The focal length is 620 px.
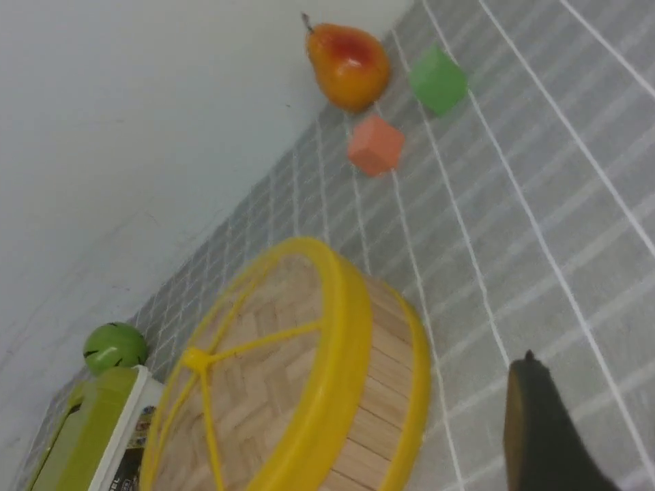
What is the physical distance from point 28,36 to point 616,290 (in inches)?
27.35

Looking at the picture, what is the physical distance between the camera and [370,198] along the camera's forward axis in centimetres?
58.1

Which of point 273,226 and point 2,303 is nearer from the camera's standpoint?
point 273,226

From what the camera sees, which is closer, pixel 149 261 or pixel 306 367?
pixel 306 367

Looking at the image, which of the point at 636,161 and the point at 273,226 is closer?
the point at 636,161

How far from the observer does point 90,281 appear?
3.282 feet

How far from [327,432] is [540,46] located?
32.9 cm

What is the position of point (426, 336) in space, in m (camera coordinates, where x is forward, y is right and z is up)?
(0.417, 0.068, -0.062)

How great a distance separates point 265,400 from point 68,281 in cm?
73.1

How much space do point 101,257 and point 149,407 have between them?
393mm

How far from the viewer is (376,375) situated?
1.206 feet

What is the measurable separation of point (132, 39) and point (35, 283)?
17.97 inches

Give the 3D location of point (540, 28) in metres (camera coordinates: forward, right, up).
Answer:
(0.483, 0.168, 0.171)

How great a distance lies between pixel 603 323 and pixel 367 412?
0.140 m

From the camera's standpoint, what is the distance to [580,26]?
17.32 inches

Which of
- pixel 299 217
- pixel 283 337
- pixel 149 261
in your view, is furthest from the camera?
pixel 149 261

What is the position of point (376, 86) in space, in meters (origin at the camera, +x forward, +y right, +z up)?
(0.655, 0.052, 0.168)

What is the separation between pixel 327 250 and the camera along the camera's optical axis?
0.416 metres

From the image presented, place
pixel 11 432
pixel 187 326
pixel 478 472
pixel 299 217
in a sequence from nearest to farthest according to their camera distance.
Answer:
pixel 478 472, pixel 299 217, pixel 187 326, pixel 11 432

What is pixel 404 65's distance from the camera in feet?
2.174

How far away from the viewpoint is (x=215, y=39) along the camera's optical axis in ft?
2.437

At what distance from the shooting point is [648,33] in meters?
0.380

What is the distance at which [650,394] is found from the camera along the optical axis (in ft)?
0.894
